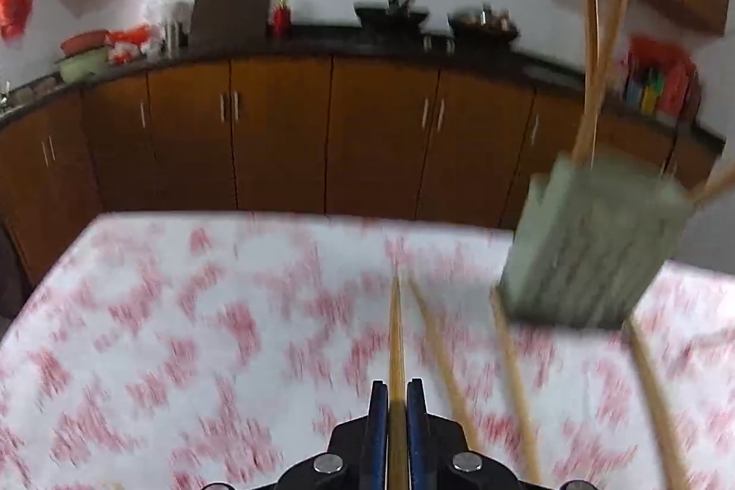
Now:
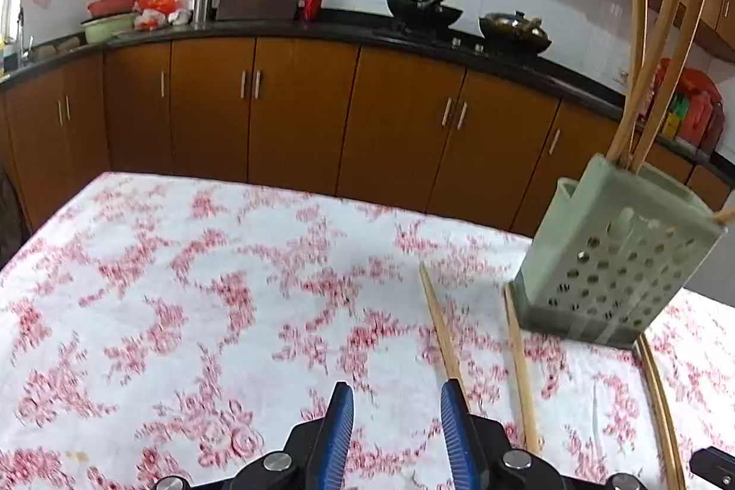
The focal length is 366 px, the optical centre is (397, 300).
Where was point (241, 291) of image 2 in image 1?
[246, 320]
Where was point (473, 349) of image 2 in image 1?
[465, 350]
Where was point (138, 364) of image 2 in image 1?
[159, 398]
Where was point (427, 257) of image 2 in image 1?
[415, 268]
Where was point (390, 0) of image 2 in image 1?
[358, 9]
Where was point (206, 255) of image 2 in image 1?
[209, 288]
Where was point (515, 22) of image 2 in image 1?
[483, 17]
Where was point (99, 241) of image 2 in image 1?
[105, 285]
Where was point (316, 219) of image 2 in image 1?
[307, 243]
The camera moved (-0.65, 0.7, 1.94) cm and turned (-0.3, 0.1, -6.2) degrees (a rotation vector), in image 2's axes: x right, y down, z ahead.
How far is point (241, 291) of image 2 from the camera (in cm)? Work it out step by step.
Same point in image 1: (246, 320)
Lens distortion: too large to triangulate
Depth by eye ≈ 23.1 cm
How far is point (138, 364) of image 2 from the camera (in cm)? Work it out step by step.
Same point in image 1: (159, 398)
Lens distortion: too large to triangulate
Depth by eye ≈ 17.0 cm
